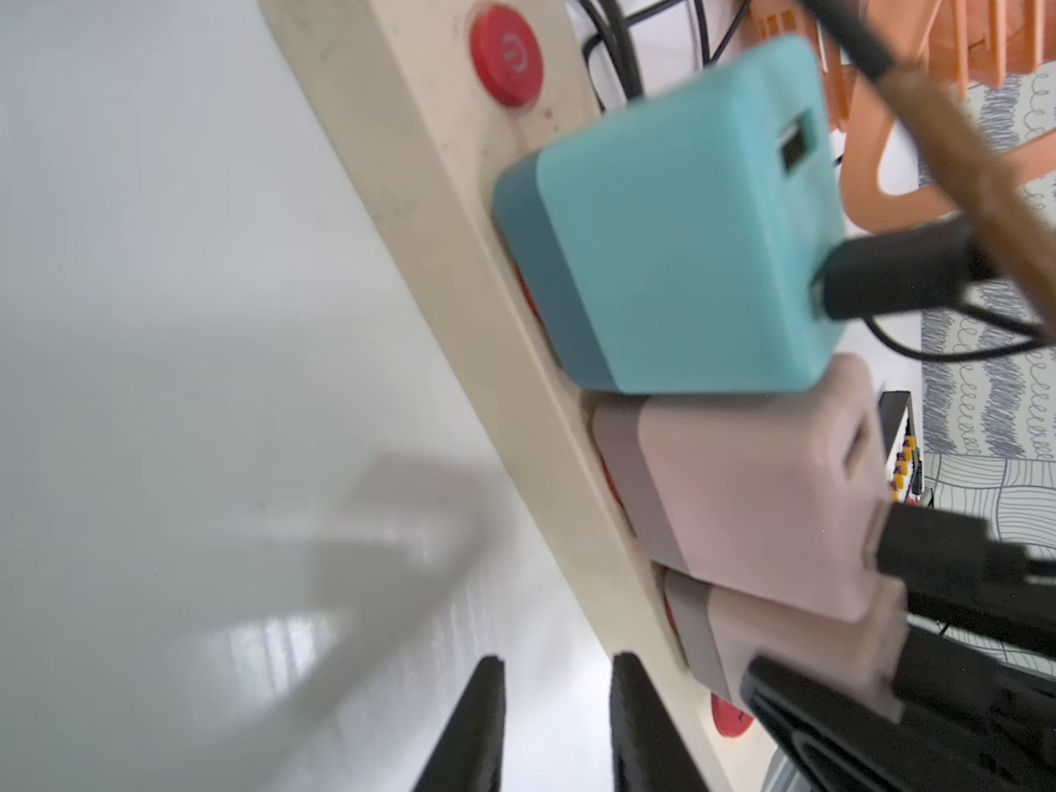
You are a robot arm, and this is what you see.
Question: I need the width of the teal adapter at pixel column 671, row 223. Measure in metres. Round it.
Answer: 0.05

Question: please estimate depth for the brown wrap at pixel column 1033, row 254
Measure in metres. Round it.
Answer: 0.05

